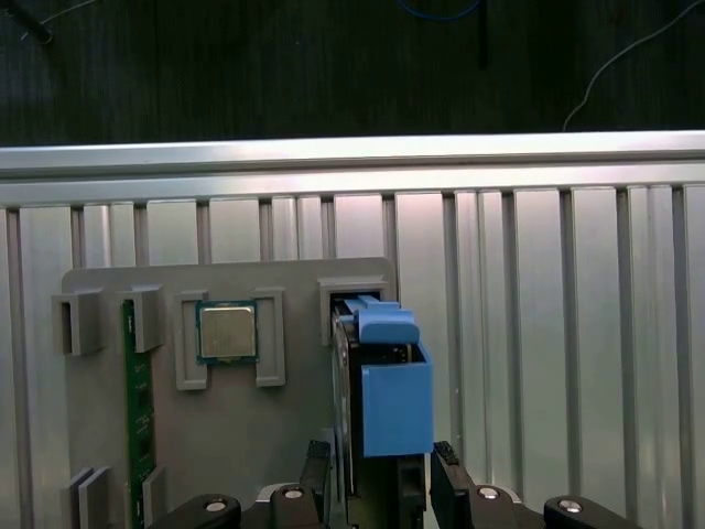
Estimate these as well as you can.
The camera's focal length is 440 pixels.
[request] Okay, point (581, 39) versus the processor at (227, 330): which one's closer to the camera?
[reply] the processor at (227, 330)
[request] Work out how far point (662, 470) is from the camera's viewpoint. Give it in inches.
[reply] 11.4 in
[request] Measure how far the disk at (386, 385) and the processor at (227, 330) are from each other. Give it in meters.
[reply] 0.156 m
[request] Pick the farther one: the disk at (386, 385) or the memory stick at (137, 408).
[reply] the memory stick
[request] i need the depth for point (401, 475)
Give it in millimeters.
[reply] 128 mm
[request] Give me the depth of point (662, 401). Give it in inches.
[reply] 11.4 in
